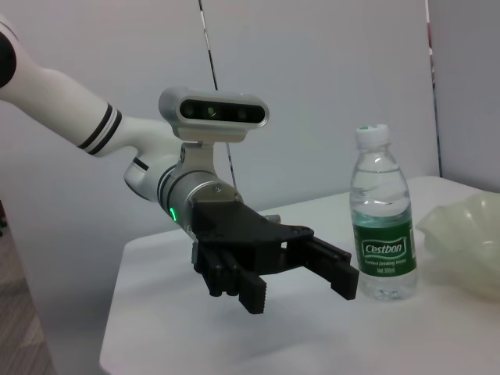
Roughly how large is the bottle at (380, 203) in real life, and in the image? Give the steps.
True size ≈ 17.8 cm
Opposite edges: (371, 126), (391, 299)
Size in the image = √((391 - 371)² + (299 - 126)²) = 174 px
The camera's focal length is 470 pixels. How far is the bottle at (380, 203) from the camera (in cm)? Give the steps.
Distance from the camera = focal length × true size / size in the image = 470 × 17.8 / 174 = 48.1 cm
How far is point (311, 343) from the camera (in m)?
0.442
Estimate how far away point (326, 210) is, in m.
0.827
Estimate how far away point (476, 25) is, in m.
0.748
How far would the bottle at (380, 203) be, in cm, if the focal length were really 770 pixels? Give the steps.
Distance from the camera = focal length × true size / size in the image = 770 × 17.8 / 174 = 78.8 cm
